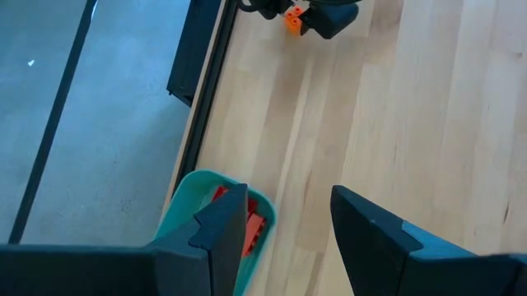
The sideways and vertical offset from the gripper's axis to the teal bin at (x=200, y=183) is 11.1 cm to the left and 13.1 cm down.
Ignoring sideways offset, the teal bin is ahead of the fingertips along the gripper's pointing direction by 26.8 cm.
